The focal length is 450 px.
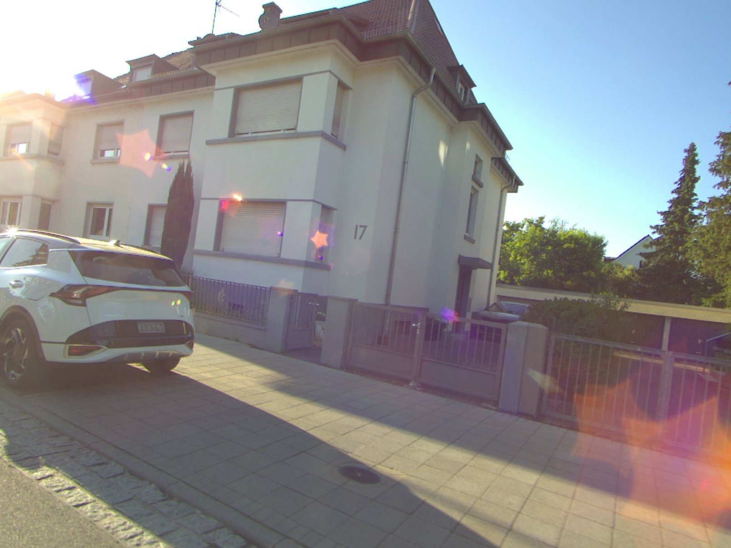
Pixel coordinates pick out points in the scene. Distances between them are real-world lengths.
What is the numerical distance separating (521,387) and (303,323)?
4427 millimetres

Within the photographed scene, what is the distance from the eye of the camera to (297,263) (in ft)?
35.8

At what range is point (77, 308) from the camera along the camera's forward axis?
455cm

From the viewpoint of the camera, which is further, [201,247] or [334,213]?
[201,247]

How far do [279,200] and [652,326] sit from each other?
18.8 meters

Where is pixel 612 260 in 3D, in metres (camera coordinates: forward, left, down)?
(60.36, -33.02, -1.70)

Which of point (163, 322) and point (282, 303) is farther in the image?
point (282, 303)

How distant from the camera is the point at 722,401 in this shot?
9.65 m

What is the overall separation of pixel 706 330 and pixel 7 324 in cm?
2446

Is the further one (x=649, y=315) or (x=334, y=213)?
(x=649, y=315)

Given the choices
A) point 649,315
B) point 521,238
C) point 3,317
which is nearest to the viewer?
point 3,317

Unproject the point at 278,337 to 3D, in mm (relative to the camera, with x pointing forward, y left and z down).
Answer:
(8519, 1655, 1157)

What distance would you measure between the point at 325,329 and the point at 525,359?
4.40 m

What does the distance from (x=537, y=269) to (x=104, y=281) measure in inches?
1347

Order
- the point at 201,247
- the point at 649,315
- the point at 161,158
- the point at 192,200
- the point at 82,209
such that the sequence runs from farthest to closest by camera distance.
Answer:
1. the point at 649,315
2. the point at 82,209
3. the point at 161,158
4. the point at 192,200
5. the point at 201,247

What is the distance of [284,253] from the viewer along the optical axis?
36.9 ft

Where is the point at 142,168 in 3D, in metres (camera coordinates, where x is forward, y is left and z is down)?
(16.29, 8.02, -3.66)

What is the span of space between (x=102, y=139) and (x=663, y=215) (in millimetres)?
41648

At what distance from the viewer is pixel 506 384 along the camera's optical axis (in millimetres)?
6292

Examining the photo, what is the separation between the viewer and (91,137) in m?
18.3

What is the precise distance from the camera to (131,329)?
485cm

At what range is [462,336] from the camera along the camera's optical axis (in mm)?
15680

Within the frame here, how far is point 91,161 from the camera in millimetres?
18003
